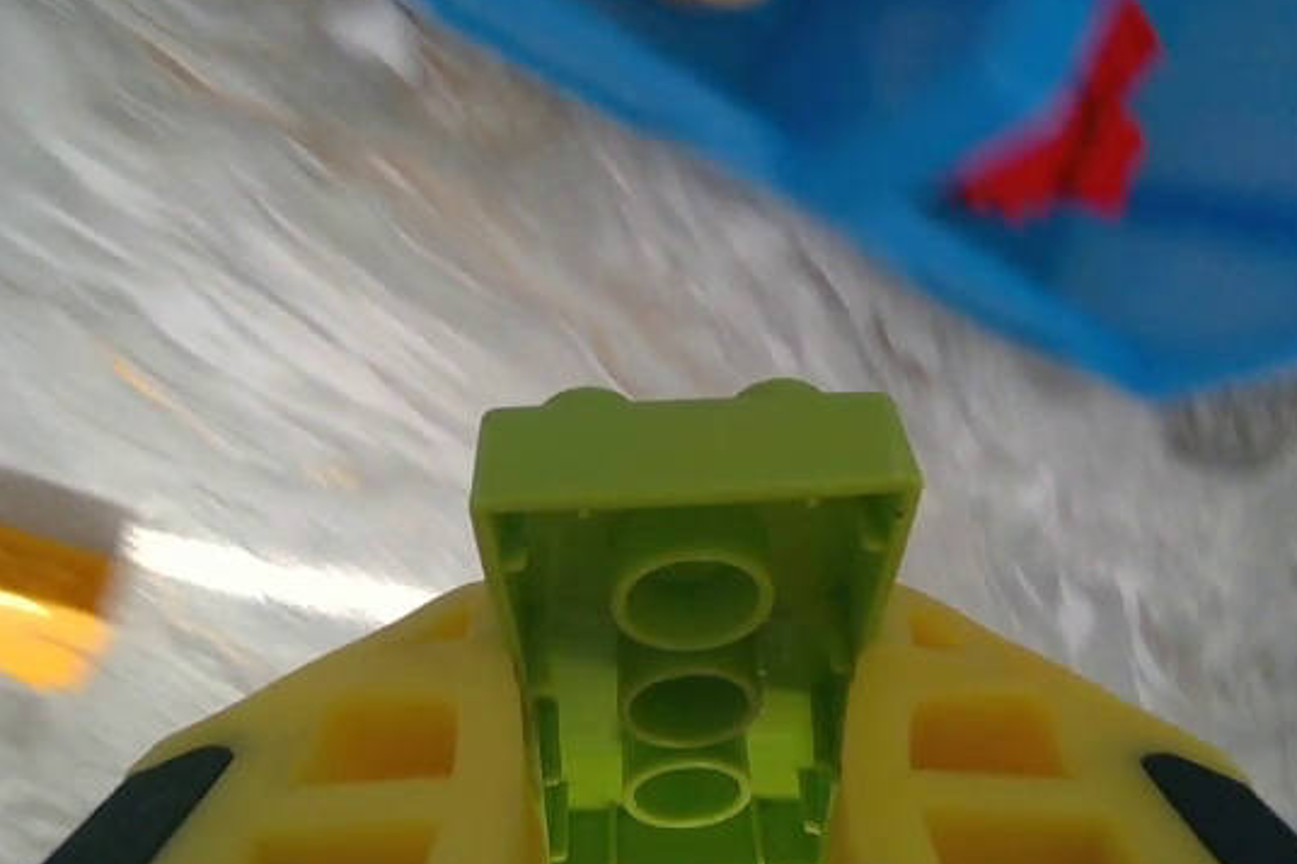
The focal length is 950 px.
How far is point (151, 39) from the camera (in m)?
0.24
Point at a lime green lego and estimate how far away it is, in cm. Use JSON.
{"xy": [690, 555], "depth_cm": 6.9}
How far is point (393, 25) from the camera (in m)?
0.26
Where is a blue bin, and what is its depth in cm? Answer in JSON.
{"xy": [927, 30], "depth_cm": 22.0}
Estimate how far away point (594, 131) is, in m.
0.28
